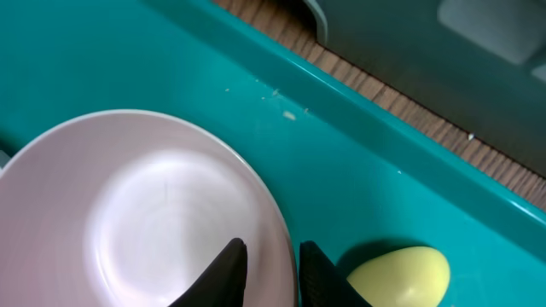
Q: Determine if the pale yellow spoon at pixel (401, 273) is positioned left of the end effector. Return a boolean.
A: false
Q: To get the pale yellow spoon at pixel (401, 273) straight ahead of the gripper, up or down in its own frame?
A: down
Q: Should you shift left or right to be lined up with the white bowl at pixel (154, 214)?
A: left
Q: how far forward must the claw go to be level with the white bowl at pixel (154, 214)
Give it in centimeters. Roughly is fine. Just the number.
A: 3
